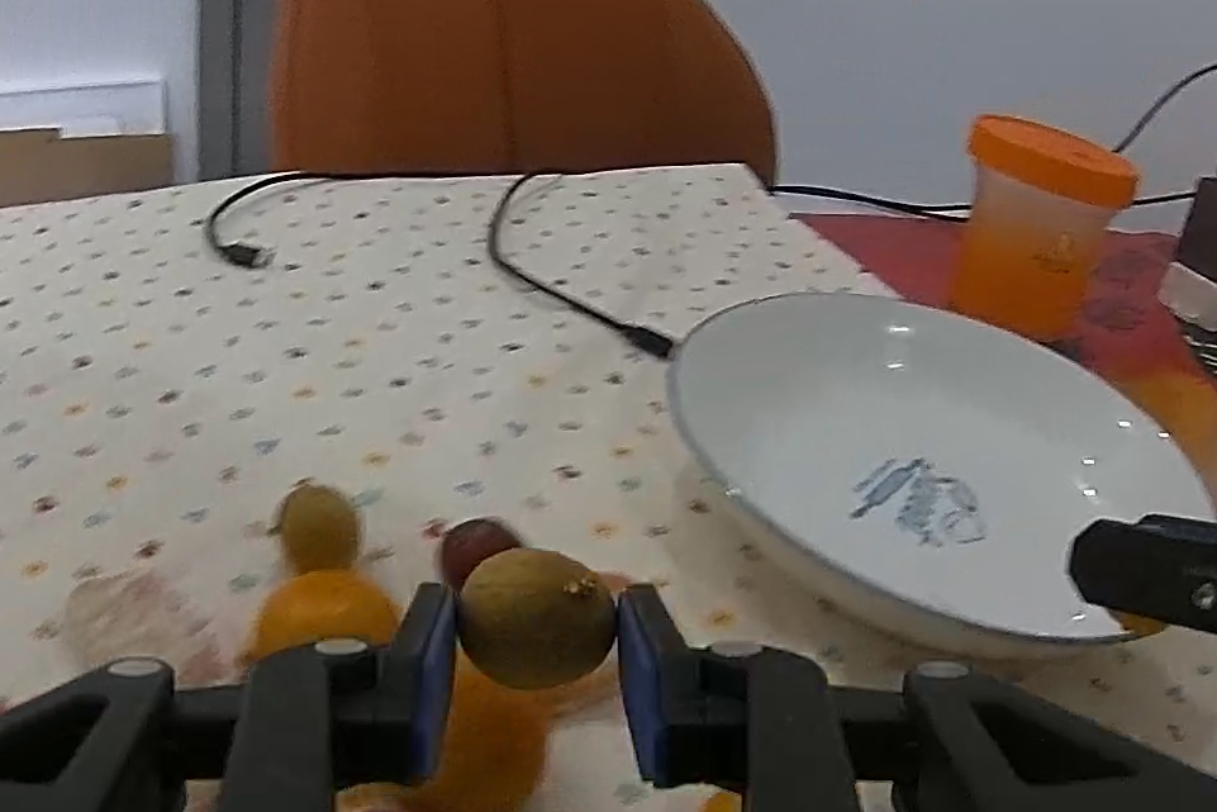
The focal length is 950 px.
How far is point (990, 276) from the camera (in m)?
0.467
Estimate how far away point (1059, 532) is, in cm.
30.1
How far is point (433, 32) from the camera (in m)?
0.655
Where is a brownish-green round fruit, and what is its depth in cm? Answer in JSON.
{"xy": [535, 616], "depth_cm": 13.4}
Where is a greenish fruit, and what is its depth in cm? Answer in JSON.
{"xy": [315, 523], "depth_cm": 25.2}
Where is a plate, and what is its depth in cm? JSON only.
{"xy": [699, 411], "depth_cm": 30.1}
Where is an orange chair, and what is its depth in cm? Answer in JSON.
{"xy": [514, 43], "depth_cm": 72.1}
